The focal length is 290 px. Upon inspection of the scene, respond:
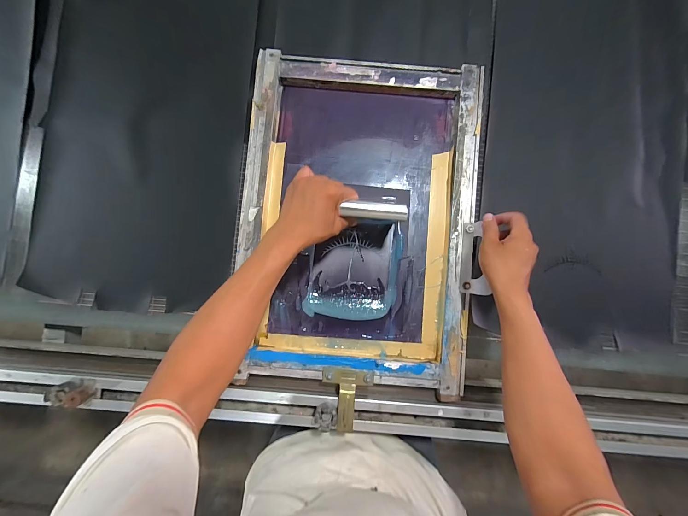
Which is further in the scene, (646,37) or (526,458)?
(646,37)

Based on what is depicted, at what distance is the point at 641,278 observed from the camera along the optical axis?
1.703ft

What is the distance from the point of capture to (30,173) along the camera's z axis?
1.720 ft

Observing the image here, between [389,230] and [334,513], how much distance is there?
0.398 m

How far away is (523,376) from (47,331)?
79.8 cm

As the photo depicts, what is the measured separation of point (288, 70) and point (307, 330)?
0.457m

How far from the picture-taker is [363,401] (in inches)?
19.15

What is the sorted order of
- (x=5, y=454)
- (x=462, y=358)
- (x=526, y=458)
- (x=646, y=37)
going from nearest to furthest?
(x=526, y=458), (x=462, y=358), (x=646, y=37), (x=5, y=454)

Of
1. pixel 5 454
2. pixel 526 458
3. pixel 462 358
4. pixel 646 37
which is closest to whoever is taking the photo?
pixel 526 458

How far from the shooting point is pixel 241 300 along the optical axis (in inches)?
12.93

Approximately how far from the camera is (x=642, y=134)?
1.760 ft

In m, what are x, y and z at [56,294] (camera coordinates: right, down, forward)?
(-0.510, 0.065, 0.515)

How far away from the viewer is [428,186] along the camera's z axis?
20.68 inches

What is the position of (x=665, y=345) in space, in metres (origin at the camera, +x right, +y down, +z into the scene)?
(0.574, 0.156, 0.519)

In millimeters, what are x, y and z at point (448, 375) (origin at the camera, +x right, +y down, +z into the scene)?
(174, 195, 483)

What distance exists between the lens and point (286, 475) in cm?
42.2

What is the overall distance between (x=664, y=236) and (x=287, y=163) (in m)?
0.687

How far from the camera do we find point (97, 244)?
0.517 metres

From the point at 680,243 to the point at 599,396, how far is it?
0.314 metres

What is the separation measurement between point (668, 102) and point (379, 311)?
2.110ft

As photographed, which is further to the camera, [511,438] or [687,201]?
[687,201]

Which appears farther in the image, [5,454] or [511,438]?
[5,454]

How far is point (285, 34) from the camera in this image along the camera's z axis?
1.749 feet
